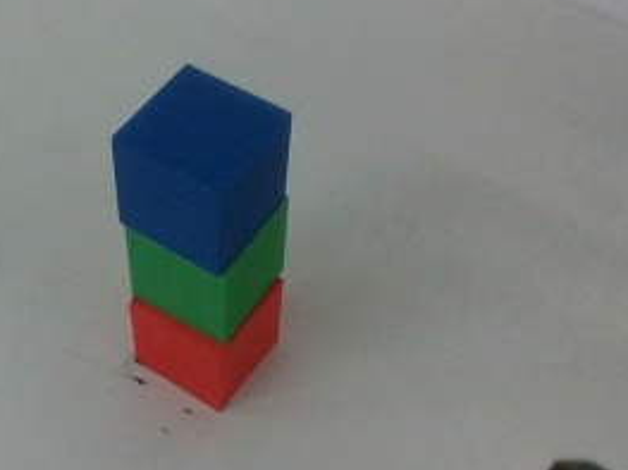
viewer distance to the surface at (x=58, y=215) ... 550 millimeters
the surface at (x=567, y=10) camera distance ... 686 millimeters
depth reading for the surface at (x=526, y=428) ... 509 millimeters
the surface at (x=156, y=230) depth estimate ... 418 millimeters
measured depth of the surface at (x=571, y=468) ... 118 millimeters
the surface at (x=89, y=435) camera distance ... 478 millimeters
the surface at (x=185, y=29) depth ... 646 millimeters
